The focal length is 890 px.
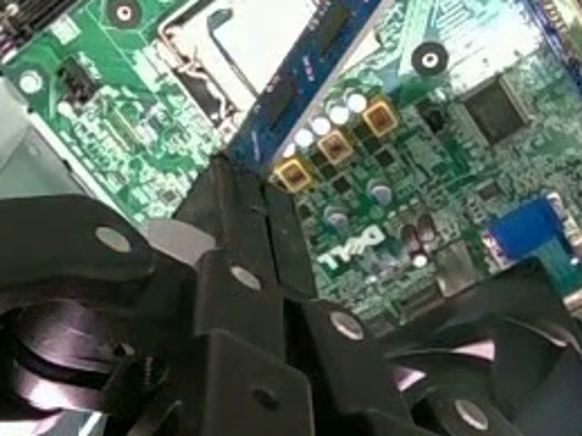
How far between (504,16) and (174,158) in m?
0.124

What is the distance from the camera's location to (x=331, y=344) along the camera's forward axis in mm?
120

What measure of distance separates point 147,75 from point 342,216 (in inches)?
3.47

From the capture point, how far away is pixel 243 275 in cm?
12.7

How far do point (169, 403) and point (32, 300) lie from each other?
0.065 ft

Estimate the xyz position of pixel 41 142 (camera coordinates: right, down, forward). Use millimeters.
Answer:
(-96, -29, 334)

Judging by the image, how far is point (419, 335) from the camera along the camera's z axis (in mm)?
302

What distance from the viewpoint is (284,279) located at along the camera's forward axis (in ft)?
0.450

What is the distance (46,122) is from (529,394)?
0.191m

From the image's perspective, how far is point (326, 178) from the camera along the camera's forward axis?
1.103 ft

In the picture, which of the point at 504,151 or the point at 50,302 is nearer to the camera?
the point at 50,302

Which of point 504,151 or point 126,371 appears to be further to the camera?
point 504,151

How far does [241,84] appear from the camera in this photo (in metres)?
0.315

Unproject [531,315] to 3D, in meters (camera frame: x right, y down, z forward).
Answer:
(0.070, 0.029, 0.274)

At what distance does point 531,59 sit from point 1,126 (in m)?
0.193

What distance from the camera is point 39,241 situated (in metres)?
0.104

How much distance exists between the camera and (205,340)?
9.9cm

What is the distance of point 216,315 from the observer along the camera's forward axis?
0.111 meters

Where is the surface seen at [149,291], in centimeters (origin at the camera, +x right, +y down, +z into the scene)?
(-1.9, 1.0, 11.8)
